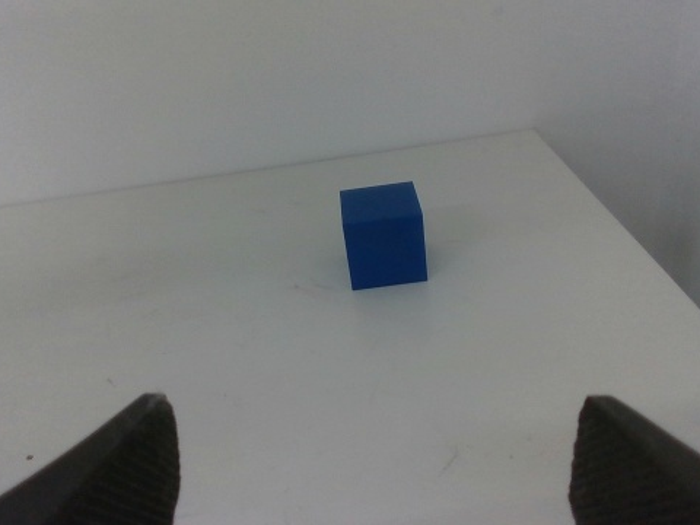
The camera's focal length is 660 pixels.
### Say how far point (508, 142) is from point (245, 255). Answer in metres. Format: JSON
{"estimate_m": 0.284}

### Depth estimate for point (245, 255), please. Answer in metres. Format: JSON
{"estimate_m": 0.497}

### Which one's further back, point (168, 503) or point (18, 53)? Format: JSON
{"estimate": "point (18, 53)"}

### Calculate the distance from point (328, 257) to point (680, 131). Answer in metres. Format: JSON
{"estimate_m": 0.374}

### Distance of point (328, 257) from the lens in metres? Format: JSON
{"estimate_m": 0.481}

